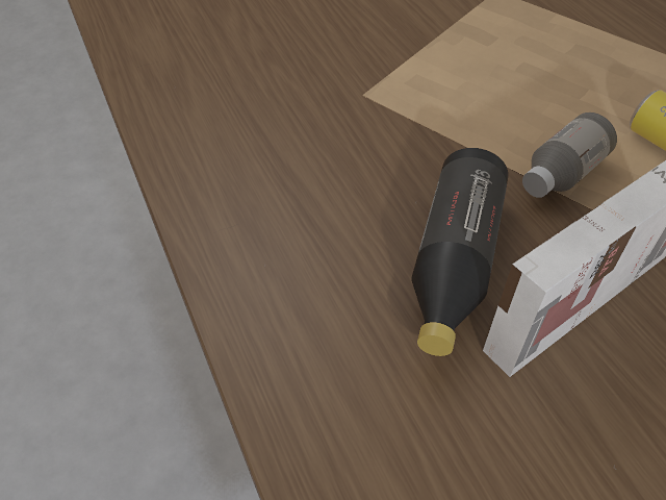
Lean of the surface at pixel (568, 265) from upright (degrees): 90
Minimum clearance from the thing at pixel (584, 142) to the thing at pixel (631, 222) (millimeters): 77
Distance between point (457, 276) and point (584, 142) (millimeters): 242
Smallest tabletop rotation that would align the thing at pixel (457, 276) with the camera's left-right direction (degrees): 73
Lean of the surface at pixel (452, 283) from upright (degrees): 63
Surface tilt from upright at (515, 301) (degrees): 0
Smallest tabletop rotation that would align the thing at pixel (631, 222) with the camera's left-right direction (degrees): 37
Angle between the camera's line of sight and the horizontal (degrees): 50
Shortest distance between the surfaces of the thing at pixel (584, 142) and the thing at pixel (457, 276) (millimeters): 21
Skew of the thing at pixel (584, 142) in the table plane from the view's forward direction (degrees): 46
